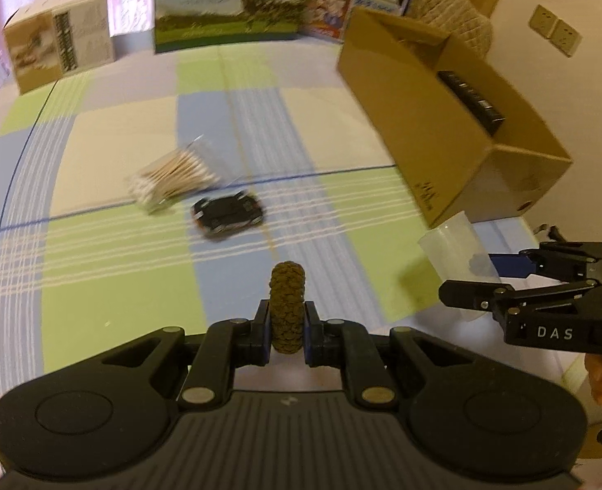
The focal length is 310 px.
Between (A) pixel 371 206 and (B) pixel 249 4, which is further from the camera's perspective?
(B) pixel 249 4

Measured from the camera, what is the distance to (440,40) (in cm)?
43.3

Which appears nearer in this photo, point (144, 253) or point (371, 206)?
point (144, 253)

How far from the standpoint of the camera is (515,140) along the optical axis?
1.219 feet

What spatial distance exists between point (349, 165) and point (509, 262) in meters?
0.214

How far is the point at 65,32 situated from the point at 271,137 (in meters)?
0.380

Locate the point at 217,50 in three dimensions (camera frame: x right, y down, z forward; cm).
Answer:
(-14.2, -33.2, 43.8)

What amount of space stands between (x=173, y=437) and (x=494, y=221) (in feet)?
1.430

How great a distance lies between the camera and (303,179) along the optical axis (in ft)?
1.065

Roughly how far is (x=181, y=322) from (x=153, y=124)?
24.4 cm

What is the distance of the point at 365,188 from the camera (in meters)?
0.338

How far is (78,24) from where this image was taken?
0.912 feet

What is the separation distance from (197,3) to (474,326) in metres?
0.587

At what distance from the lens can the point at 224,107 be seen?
1.182 feet

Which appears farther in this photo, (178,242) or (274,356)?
(178,242)

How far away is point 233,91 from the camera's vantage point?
1.253ft

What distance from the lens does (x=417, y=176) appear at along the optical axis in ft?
1.086

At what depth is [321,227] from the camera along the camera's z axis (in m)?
0.297

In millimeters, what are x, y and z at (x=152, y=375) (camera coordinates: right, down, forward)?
(-36, 33, 65)

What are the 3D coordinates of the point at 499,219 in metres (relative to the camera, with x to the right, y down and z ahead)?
(0.282, -0.033, 0.368)

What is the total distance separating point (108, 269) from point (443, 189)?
0.331 m

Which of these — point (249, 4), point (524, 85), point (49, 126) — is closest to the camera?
point (49, 126)

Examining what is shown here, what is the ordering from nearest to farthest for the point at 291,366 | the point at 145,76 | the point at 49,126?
the point at 291,366 < the point at 49,126 < the point at 145,76
